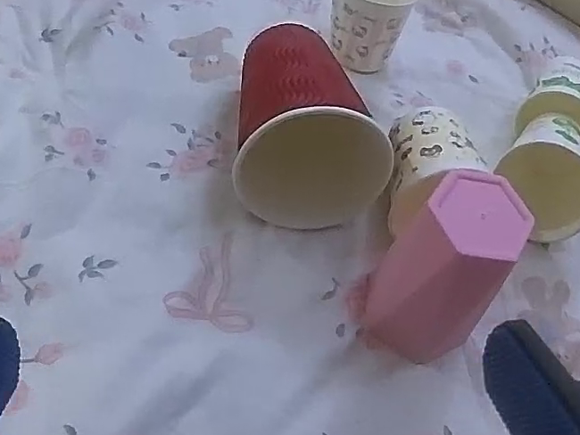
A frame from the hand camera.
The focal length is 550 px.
- Suppose the red ribbed paper cup at <313, 158> is centered in the frame; which way should the camera turn to center the pink cup at <451, 262> instead, left or right?
[A] left [B] right
- [B] right
- Suppose the pink cup at <451, 262> and the red ribbed paper cup at <313, 158> swapped positions. From the camera's view, which side of the red ribbed paper cup at <313, 158> would the pink cup at <451, 262> sit on, right or left?
[A] right [B] left
- [B] left
- Sweeping upward from the bottom border of the picture, would the pink cup at <451, 262> be reached after the red ribbed paper cup at <313, 158>?
[A] yes [B] no
- [B] no
